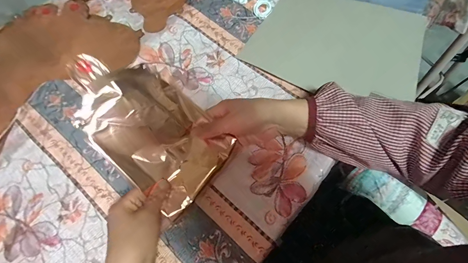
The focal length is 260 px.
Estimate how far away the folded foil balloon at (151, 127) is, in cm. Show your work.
Opposite edges: (74, 61), (206, 183)
Physical span ≈ 23.5 cm
Apparent span = √((206 - 74)² + (183 - 61)²) = 180 px
Depth = focal length · physical span / apparent span = 260 · 23.5 / 180 = 33.9 cm
